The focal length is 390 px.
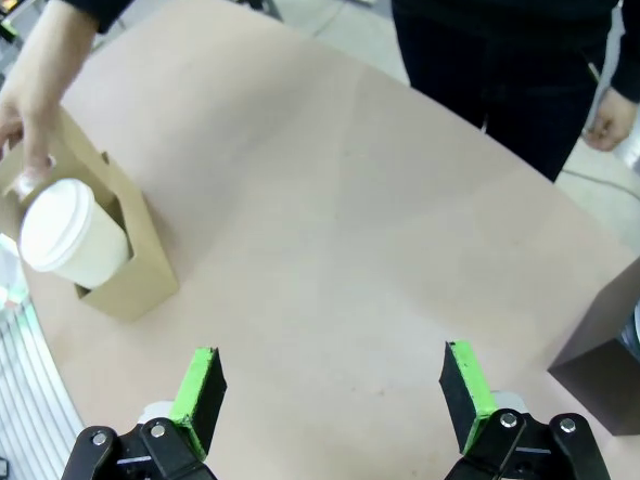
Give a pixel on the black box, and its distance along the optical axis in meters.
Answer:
(617,361), 0.212 meters

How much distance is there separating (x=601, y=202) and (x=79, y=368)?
5.293 feet

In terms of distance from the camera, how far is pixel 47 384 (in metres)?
0.57

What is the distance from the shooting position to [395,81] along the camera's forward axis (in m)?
0.52

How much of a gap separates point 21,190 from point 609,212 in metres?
1.64

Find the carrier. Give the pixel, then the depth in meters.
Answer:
(127,263), 0.361 meters

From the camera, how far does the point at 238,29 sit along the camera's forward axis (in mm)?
652

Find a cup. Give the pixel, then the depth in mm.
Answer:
(74, 246), 297 mm

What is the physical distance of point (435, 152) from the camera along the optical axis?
45.6cm

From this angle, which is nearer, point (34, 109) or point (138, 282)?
point (34, 109)

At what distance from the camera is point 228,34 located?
2.132ft

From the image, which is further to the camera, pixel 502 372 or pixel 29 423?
pixel 29 423

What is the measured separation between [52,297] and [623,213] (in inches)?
66.89

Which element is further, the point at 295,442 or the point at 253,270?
the point at 253,270

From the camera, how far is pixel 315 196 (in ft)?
1.50

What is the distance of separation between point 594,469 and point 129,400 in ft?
1.46

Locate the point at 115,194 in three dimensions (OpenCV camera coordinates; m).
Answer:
(-0.219, -0.051, 0.386)

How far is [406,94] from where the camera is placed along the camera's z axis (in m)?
0.51

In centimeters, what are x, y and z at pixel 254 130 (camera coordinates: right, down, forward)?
(-8.9, -15.0, 52.1)

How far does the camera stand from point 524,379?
32.6 centimetres
